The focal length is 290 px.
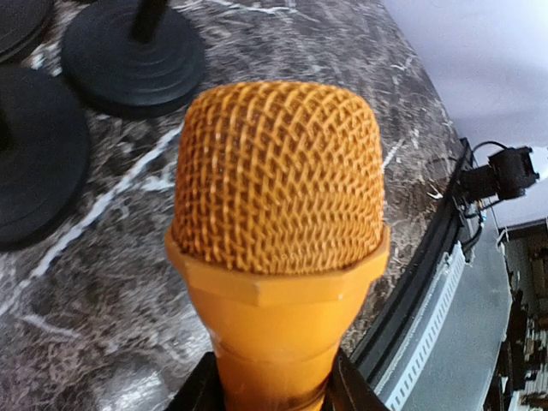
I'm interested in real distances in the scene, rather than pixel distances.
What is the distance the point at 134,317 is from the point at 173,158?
100 mm

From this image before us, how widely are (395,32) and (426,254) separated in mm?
459

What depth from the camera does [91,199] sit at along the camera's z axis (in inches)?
5.75

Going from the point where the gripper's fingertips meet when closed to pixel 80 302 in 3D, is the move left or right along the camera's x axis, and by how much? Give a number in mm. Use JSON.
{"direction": "left", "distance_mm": 102}

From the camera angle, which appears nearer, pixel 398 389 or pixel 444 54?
pixel 398 389

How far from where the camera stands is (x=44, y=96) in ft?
0.405

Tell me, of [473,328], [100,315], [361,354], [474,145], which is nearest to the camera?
[100,315]

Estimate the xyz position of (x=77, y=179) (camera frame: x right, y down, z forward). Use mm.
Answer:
(-98, -14, 131)

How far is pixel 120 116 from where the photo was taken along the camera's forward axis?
16.2 cm

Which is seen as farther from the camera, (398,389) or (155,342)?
(398,389)

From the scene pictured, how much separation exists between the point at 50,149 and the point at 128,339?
111 millimetres

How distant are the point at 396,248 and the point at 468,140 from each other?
53.5 centimetres

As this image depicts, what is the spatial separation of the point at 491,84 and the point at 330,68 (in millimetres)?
508

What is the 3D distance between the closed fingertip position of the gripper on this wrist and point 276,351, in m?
0.045

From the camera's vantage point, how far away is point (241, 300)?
50mm

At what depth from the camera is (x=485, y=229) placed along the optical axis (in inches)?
21.58

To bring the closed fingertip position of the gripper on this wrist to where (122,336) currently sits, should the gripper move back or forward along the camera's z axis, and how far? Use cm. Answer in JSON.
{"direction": "forward", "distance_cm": 4.6}

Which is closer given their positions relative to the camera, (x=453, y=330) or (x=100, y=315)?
(x=100, y=315)

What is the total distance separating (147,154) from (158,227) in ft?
0.151

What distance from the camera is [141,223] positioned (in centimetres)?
16.1

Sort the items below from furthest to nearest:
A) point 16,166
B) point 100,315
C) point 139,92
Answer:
1. point 139,92
2. point 100,315
3. point 16,166

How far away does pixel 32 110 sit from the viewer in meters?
0.118

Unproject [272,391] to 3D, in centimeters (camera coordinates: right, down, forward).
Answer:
(0.1, 4.6, 6.3)

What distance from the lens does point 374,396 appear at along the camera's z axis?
61mm

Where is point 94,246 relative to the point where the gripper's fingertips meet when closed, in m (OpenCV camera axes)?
(-0.097, -0.032, 0.050)

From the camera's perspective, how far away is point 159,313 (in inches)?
6.09

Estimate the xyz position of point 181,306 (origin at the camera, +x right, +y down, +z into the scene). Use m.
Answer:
(-0.051, 0.059, 0.163)
